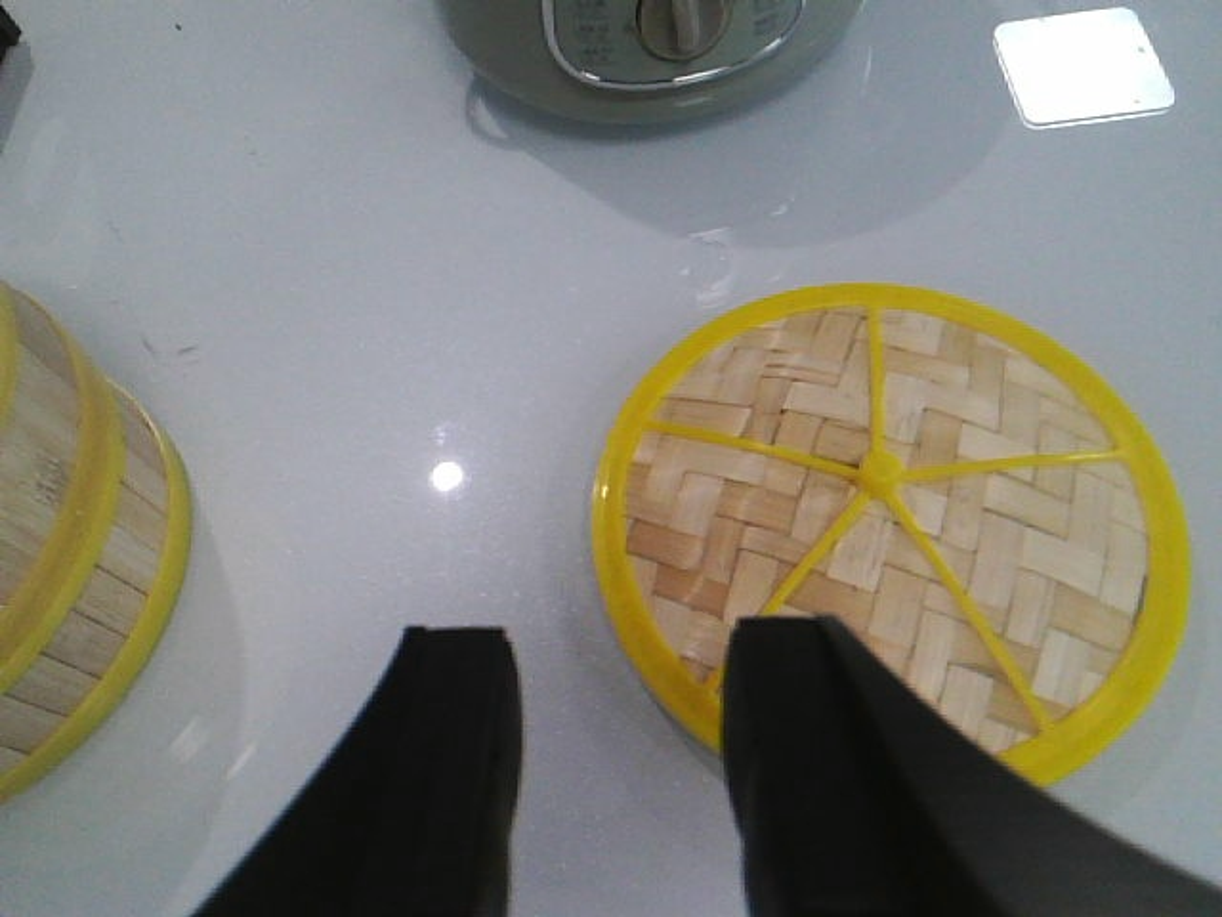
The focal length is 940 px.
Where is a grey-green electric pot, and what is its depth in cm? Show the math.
Pixel: (621, 62)
Edge pixels: (472, 62), (812, 62)
Size in the image = 812 - 472 = 340 px
True size ~ 17.5 cm
Depth = focal length * true size / size in the image = 940 * 17.5 / 340 = 48.4 cm
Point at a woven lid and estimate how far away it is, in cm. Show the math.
Pixel: (888, 459)
Edge pixels: (597, 494), (1185, 556)
Size in the image = sqrt((1185 - 597)**2 + (556 - 494)**2) = 591 px
True size ~ 21.7 cm
Depth = focal length * true size / size in the image = 940 * 21.7 / 591 = 34.5 cm
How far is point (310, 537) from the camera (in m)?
0.413
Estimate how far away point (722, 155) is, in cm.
49.6
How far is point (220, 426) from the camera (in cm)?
44.8
